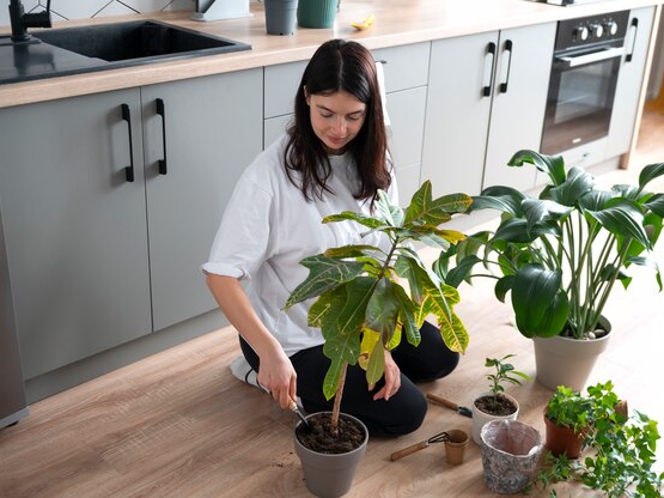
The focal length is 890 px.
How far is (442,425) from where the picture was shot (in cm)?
233

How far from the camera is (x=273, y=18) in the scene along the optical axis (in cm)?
276

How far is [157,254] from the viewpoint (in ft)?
8.12

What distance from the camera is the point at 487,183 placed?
3.59 meters

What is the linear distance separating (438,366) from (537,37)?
1.62 metres

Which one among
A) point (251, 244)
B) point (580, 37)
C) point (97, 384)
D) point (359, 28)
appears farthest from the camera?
point (580, 37)

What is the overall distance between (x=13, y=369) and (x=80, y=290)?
277 mm

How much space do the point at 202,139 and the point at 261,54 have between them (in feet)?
0.97

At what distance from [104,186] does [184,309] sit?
0.50 meters

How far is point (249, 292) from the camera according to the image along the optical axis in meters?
2.24

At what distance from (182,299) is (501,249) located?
0.93 m

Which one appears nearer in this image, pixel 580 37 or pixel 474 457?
pixel 474 457

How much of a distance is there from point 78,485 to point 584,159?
2821 millimetres

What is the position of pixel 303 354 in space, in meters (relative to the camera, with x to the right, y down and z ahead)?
(-0.07, 0.27, 2.23)

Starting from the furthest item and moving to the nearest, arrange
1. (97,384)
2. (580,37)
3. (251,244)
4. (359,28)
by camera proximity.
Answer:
(580,37) → (359,28) → (97,384) → (251,244)

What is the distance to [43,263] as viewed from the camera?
222 centimetres

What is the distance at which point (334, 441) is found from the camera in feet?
6.47

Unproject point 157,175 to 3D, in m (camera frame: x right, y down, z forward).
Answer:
(-0.47, -0.20, 2.39)

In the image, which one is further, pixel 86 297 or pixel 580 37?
pixel 580 37

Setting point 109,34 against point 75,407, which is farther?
point 109,34

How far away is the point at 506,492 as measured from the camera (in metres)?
2.07

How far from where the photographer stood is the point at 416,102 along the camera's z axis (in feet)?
10.2

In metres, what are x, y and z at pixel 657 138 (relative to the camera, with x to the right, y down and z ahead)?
(1.79, -0.61, 4.87)
